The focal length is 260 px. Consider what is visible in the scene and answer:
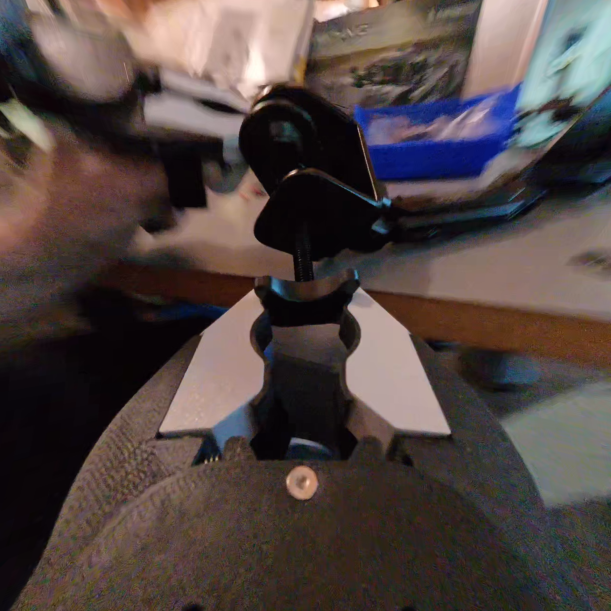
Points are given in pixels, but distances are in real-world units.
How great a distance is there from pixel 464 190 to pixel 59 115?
393mm

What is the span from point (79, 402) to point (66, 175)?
0.20m

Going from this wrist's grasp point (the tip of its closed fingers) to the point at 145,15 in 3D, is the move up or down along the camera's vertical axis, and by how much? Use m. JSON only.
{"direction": "up", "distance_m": 0.792}

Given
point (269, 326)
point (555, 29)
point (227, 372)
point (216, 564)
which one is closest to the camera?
point (216, 564)

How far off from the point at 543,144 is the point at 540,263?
1.731 ft

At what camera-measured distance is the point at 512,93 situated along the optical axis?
1.128 feet

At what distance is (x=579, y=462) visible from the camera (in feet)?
1.14

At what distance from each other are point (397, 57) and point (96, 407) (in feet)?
2.55

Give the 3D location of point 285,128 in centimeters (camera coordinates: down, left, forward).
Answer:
(-10.1, 1.1, 14.7)

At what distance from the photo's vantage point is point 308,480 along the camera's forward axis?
0.05 metres

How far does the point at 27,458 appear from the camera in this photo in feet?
0.62

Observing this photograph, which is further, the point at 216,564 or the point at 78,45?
the point at 78,45

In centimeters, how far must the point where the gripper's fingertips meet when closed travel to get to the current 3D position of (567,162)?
26.7

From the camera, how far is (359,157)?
169mm

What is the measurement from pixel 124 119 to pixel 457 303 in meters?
0.20

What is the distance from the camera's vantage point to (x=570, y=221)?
222 mm

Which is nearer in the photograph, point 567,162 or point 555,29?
point 567,162

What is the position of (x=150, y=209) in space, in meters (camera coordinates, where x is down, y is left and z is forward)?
(-0.069, 0.113, 0.186)

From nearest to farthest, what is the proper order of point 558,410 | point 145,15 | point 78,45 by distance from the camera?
point 78,45
point 558,410
point 145,15

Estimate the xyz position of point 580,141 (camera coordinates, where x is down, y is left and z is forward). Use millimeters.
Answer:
(-143, -240, 223)

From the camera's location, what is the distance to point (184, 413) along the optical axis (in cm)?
6.6

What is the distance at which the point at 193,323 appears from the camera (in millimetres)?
472

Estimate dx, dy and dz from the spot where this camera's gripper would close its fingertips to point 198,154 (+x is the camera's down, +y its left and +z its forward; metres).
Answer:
(-0.075, 0.064, 0.000)

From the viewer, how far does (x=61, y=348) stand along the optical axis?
0.946 ft

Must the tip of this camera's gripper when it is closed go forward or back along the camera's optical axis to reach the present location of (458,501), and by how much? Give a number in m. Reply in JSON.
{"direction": "back", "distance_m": 0.105}
